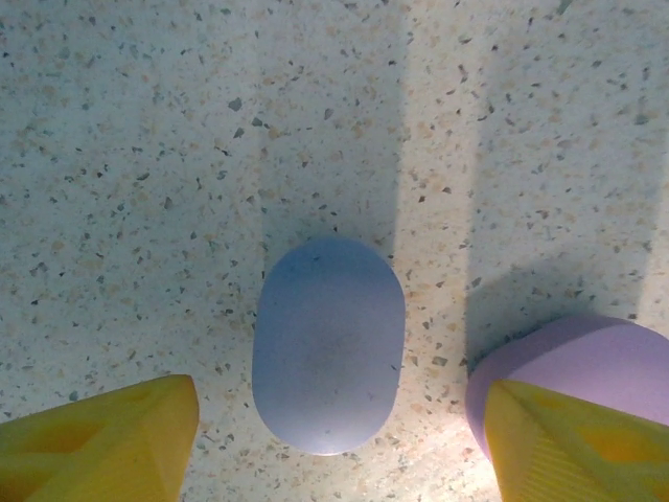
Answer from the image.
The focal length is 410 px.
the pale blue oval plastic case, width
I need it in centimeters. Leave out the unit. 3.9
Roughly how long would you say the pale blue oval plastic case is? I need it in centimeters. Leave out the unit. 5.8
